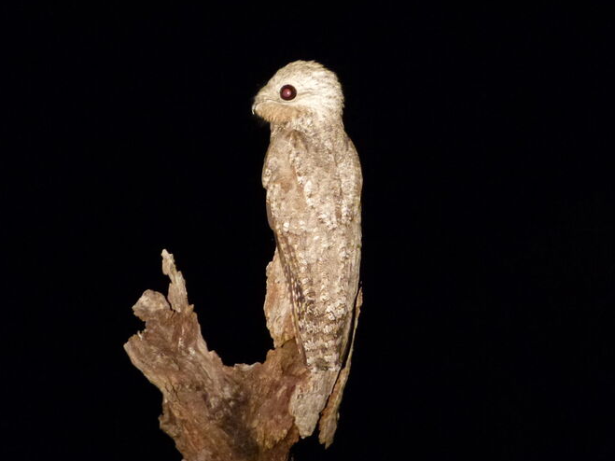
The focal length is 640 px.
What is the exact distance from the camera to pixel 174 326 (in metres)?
3.09

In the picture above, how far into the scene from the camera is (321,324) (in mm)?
2866

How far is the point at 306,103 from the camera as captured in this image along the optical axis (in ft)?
9.94

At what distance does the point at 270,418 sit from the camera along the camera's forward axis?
300cm

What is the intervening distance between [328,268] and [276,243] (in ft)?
0.99

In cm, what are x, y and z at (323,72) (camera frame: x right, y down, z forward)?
(8, -75, 305)

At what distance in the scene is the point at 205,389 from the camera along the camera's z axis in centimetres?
303

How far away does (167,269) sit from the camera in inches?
120

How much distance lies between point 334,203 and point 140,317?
106 cm

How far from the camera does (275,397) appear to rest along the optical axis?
301cm

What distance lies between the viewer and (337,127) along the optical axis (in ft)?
10.1

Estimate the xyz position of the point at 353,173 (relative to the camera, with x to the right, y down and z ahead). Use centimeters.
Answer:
(21, -27, 301)

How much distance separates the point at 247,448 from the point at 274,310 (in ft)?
2.11

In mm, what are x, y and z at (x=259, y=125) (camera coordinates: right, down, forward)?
(-235, -520, 3180)

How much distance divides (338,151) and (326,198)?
26 cm

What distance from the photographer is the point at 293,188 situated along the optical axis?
293cm

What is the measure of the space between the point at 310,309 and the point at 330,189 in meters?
0.55

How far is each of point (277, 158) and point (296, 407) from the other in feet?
3.77
